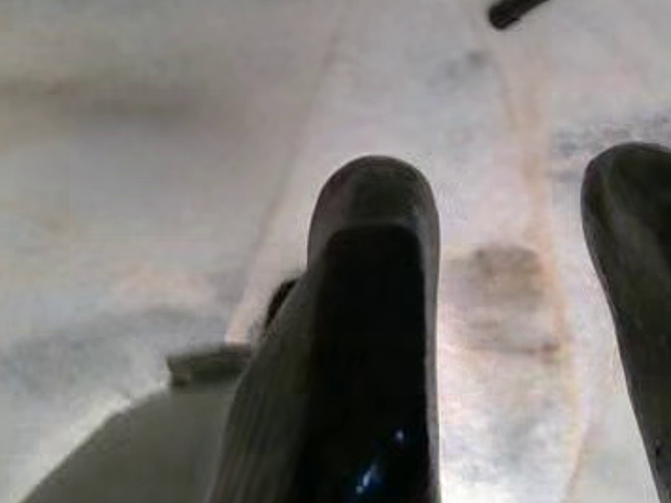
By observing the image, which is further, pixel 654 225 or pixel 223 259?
pixel 223 259

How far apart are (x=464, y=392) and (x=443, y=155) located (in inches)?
7.67

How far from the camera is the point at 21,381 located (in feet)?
2.122

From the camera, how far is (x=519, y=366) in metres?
0.625

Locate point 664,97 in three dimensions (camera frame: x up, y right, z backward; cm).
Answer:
(13.0, 27.9, -61.0)

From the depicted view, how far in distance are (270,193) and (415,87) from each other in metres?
0.146

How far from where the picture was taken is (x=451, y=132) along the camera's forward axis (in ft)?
2.027

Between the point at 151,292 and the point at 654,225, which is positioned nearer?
the point at 654,225

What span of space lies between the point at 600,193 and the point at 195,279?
1.855 feet

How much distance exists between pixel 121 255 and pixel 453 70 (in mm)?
306

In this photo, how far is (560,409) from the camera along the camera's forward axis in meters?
0.624

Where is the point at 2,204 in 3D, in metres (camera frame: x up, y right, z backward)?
(0.039, -0.260, -0.639)

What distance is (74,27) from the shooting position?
62.9cm

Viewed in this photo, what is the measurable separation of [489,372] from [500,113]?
8.37 inches

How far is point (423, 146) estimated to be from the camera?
620 mm

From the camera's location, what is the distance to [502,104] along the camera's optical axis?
614 millimetres

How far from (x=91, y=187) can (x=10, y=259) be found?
83 millimetres

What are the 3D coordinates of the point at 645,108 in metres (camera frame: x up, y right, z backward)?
(0.120, 0.262, -0.611)

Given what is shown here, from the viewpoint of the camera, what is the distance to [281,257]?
2.067ft

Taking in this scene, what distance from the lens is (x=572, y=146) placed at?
2.014 feet
